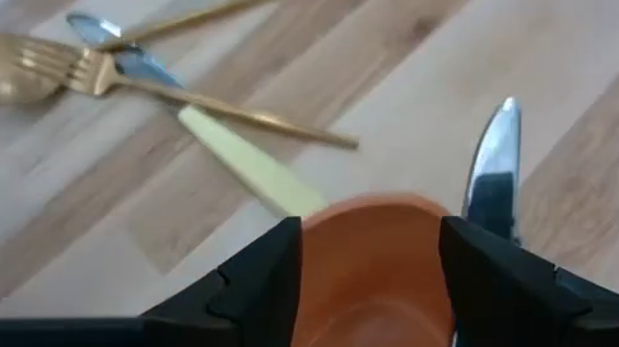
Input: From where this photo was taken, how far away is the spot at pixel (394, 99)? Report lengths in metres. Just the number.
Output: 0.214
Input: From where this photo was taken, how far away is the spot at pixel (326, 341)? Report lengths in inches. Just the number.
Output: 6.8
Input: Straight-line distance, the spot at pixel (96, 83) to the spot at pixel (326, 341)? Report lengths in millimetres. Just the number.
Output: 182
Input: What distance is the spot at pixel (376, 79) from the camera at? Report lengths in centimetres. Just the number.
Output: 21.9
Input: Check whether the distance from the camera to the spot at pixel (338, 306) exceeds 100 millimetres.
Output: yes
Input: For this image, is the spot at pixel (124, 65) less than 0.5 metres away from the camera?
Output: yes
